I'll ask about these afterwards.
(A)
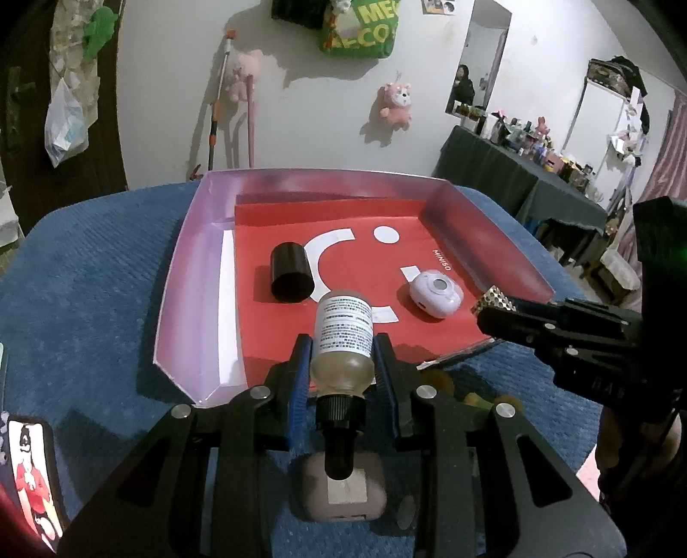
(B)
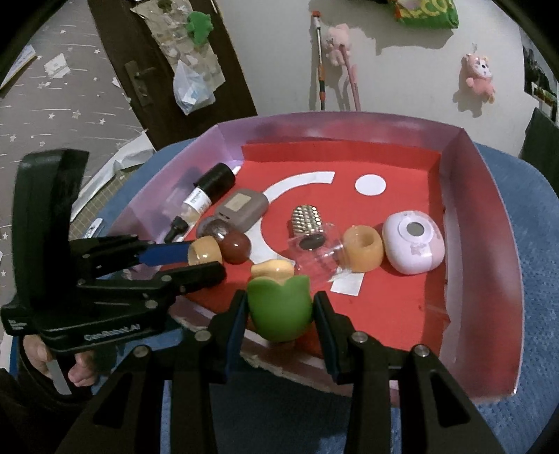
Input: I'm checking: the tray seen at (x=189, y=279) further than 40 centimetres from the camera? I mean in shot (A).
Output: No.
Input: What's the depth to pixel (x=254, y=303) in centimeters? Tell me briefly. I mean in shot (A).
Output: Roughly 22.1 centimetres from the viewpoint.
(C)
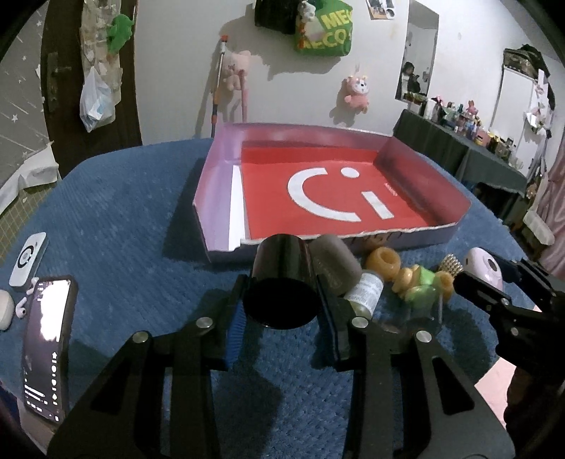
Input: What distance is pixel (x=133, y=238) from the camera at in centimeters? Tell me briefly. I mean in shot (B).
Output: It's roughly 16.5 centimetres from the lens.
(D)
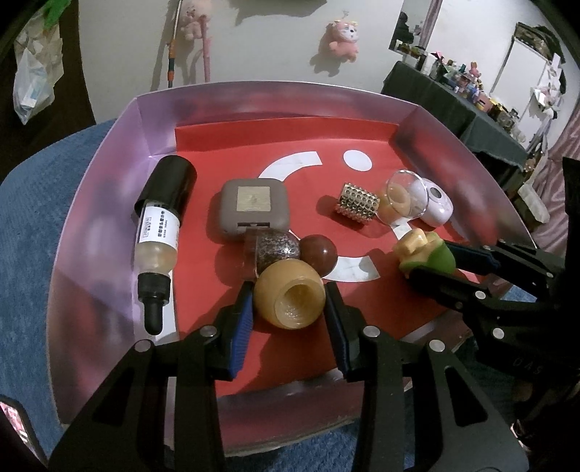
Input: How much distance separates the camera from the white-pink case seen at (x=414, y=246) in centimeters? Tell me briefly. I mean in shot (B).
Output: Approximately 12.1 centimetres.
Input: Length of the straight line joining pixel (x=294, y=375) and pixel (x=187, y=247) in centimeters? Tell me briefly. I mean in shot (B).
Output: Roughly 13.9 centimetres.
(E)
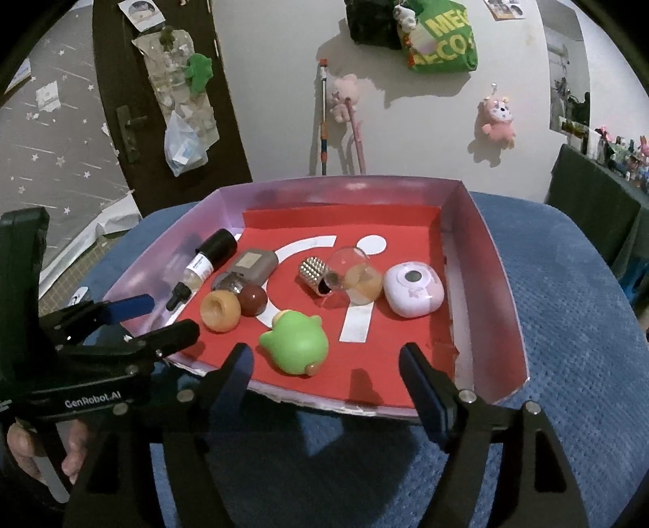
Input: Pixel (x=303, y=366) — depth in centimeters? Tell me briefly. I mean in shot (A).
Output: Estimated at 9.6 centimetres.
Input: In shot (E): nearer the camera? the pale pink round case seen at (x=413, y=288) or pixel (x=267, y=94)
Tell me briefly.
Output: The pale pink round case seen at (x=413, y=288), it seems.
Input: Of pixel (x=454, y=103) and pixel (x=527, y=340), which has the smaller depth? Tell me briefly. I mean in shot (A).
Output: Pixel (x=527, y=340) is closer.
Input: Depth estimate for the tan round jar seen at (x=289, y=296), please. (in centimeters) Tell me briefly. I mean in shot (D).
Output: The camera is 10.8 centimetres from the tan round jar seen at (x=289, y=296).
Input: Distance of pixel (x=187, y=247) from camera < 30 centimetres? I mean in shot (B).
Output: Yes.
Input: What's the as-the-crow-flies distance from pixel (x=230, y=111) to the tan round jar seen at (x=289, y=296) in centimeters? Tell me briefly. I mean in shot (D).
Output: About 16.6 centimetres apart.
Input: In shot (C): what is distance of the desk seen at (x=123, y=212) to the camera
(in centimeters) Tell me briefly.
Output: Close to 23.7 centimetres.
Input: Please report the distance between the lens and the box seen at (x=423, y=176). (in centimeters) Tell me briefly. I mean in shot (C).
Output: The camera is 28.6 centimetres from the box seen at (x=423, y=176).
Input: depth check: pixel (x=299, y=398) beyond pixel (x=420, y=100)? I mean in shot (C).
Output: No.
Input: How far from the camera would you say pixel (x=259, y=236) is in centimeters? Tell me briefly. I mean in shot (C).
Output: Looks like 22.5 centimetres.
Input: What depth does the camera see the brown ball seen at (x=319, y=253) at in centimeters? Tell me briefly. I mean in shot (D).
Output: Close to 12.5 centimetres.
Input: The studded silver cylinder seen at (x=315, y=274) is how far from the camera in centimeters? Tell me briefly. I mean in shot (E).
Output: 21.2 centimetres.
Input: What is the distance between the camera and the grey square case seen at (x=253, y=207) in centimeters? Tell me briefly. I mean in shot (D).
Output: Around 14.3 centimetres.
